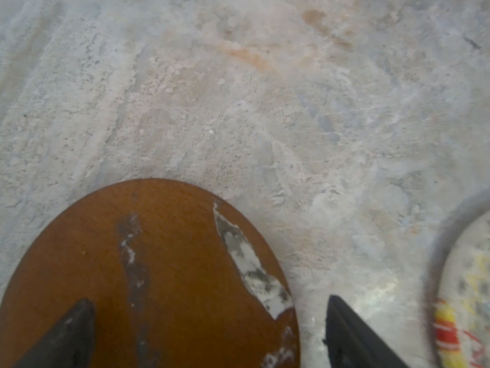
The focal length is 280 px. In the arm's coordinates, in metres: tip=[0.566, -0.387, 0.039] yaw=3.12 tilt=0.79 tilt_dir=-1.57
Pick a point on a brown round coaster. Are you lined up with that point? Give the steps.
Brown round coaster: at (141, 265)
Going straight down, the gripper lands at: (206, 309)
Gap right in the image ≈ -0.021 m
Gap up in the image ≈ 0.014 m
Image right, in the arm's axes = (cos(yaw), sin(yaw)) = (cos(3.12), sin(3.12)) = (-1.000, 0.022)
Image up, in the arm's axes = (-sin(yaw), cos(yaw)) = (-0.022, -1.000)
Move = gap right × image right + gap up × image up = -0.021 × (-1.000, 0.022) + 0.014 × (-0.022, -1.000) = (0.021, -0.014) m
Goal = tip + move = (0.566, -0.387) + (0.021, -0.014) = (0.587, -0.401) m
Distance to move = √(0.021² + (-0.014)²) = 0.025 m
Lined up (within 0.02 m)? 0.025 ≥ 0.02, so no
